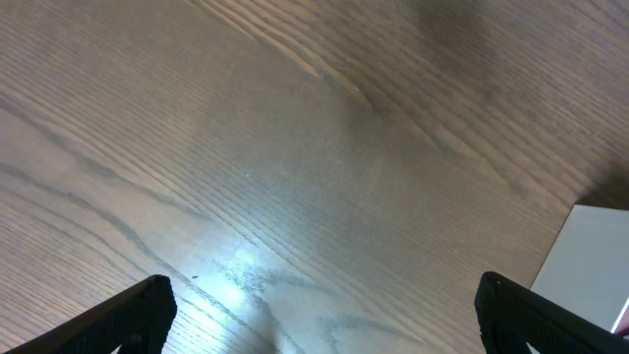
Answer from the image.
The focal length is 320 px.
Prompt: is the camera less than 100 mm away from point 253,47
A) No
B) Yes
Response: A) No

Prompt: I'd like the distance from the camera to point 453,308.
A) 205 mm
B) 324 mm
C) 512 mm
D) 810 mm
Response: B) 324 mm

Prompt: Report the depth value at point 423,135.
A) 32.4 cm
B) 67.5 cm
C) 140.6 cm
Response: A) 32.4 cm

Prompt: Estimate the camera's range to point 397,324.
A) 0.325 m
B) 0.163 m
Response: A) 0.325 m

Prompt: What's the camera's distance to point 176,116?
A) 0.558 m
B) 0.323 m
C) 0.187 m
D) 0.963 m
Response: B) 0.323 m

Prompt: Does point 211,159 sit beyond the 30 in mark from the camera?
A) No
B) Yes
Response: A) No

